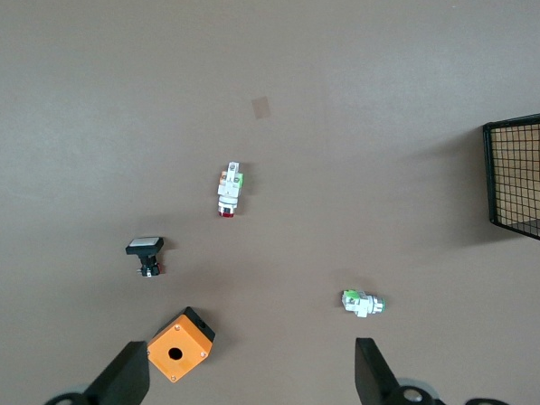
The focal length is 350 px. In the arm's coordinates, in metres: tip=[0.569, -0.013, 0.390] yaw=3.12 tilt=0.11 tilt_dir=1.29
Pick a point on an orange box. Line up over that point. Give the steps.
Orange box: pixel (181, 344)
Spot straight below the gripper: (276, 206)
Gap right in the picture ~ -0.146 m
Gap up in the picture ~ -0.198 m
Picture right, in the arm's axes = (cos(yaw), sin(yaw)) = (cos(3.12), sin(3.12)) = (-1.000, 0.022)
Picture up, in the arm's axes = (-sin(yaw), cos(yaw)) = (-0.022, -1.000)
Move = gap right * picture right + gap up * picture up = -0.146 * (-1.000, 0.022) + (-0.198) * (-0.022, -1.000) = (0.150, 0.195) m
New position = tip + move = (0.569, -0.013) + (0.150, 0.195) = (0.719, 0.182) m
Distance to move = sqrt(0.150**2 + 0.195**2) = 0.246 m
Lined up before the move (within 0.02 m)? 0.246 >= 0.02, so no
